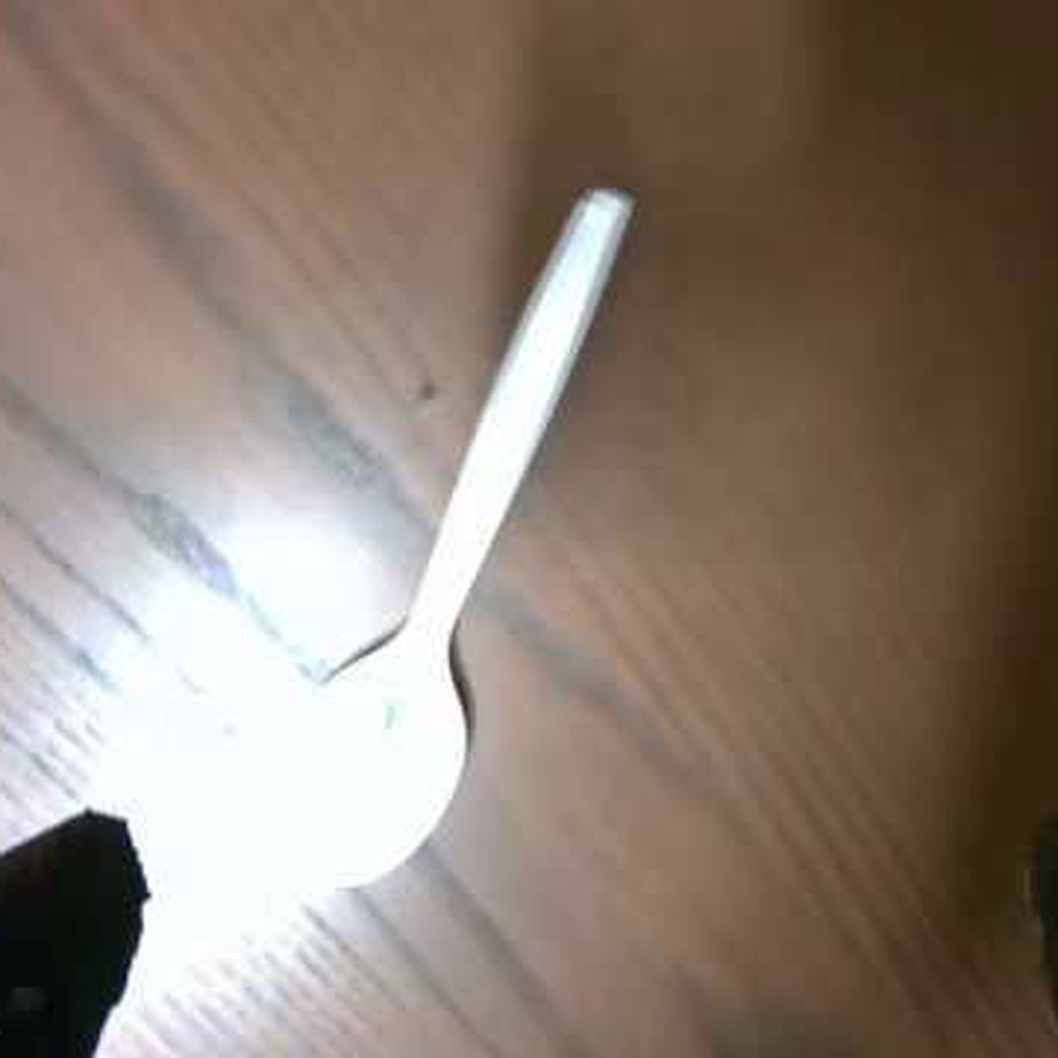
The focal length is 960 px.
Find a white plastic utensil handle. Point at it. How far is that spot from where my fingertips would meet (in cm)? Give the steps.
Where the fingertips would meet: at (569, 869), depth ≈ 9.5 cm
White plastic utensil handle: at (565, 295), depth ≈ 20.1 cm
Forward = object depth − fingertip depth = 20.1 − 9.5 = 10.6 cm
Right of the fingertips ≈ -0.2 cm
Down from the fingertips ≈ -8.3 cm
Total distance = √(forward² + right² + down²) = √(10.6² + (-0.2)² + (-8.3)²) = 13.5 cm
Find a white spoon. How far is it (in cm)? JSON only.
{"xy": [398, 689], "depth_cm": 21.7}
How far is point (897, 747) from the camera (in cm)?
23.1
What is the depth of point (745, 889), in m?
0.237
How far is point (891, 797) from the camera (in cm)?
23.4
